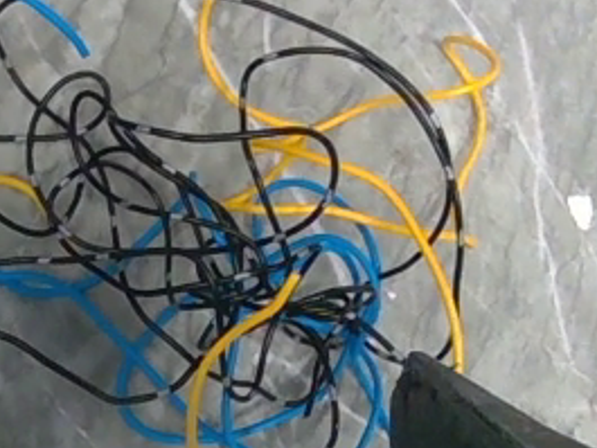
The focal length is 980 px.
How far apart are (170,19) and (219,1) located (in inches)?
0.59

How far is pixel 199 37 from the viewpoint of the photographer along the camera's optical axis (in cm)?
24.5

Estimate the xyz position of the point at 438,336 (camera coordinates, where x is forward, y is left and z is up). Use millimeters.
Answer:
(260, -35, -29)

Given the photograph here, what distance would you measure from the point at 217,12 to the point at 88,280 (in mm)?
78

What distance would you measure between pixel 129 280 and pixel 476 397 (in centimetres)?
11.8

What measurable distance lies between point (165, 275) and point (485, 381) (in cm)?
9.2

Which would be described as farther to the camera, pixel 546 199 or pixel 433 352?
pixel 546 199

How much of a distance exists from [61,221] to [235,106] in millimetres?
55

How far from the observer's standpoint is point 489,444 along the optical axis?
0.357 feet

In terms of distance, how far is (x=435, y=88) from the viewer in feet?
0.902

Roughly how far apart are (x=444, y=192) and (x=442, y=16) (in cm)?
5.1

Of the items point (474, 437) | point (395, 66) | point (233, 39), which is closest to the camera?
point (474, 437)

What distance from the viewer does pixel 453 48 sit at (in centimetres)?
28.1

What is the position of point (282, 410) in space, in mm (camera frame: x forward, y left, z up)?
(235, 4, -45)

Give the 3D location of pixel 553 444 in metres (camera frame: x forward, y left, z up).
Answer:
(0.109, -0.027, -0.024)

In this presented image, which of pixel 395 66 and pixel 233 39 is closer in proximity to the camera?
pixel 233 39

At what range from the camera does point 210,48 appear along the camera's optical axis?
0.805 ft

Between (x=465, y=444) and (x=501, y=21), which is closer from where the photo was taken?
(x=465, y=444)

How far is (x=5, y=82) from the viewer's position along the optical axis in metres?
0.219

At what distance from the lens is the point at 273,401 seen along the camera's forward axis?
234 millimetres

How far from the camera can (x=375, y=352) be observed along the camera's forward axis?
24.8 centimetres

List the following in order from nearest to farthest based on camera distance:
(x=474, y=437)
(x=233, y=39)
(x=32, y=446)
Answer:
(x=474, y=437)
(x=32, y=446)
(x=233, y=39)

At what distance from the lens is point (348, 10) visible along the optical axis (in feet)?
0.875
